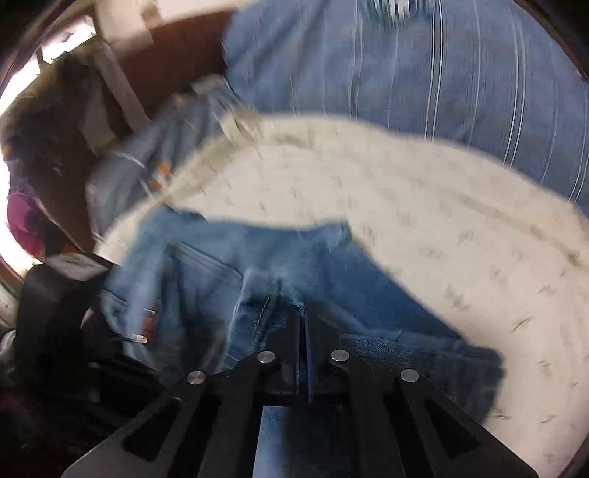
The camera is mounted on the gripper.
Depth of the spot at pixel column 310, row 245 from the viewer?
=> approximately 8.0 in
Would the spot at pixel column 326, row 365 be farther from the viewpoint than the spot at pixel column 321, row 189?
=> no
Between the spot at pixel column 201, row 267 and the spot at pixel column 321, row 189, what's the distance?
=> approximately 7.1 in
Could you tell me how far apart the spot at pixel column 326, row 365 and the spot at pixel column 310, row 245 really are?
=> approximately 5.3 in
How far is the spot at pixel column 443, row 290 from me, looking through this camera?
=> approximately 6.2 in
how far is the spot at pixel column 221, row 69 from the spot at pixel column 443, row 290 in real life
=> approximately 31.5 in
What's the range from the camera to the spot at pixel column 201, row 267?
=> approximately 8.1 in
